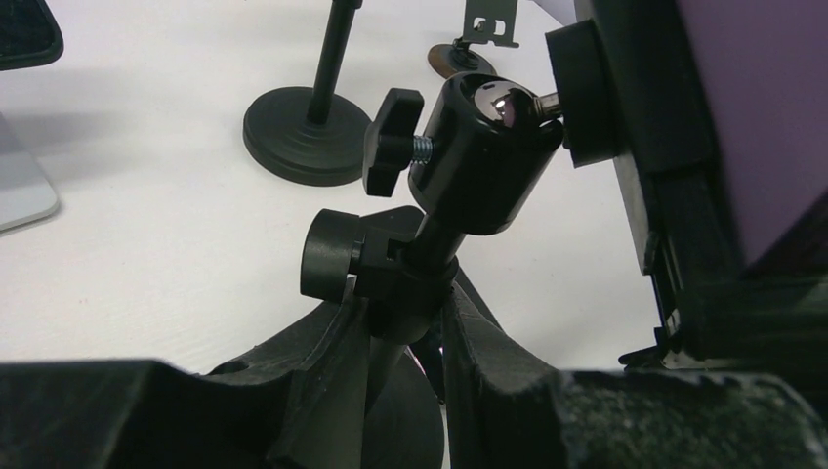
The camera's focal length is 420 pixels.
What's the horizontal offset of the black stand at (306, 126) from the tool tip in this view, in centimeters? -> 9.0 cm to the left
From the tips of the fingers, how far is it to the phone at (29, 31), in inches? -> approximately 9.4 in
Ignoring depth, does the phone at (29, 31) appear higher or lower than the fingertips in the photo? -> higher
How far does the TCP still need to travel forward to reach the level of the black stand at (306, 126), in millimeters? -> approximately 205 mm
